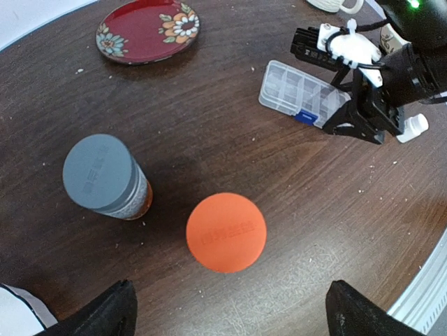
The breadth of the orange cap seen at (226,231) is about 5 cm.
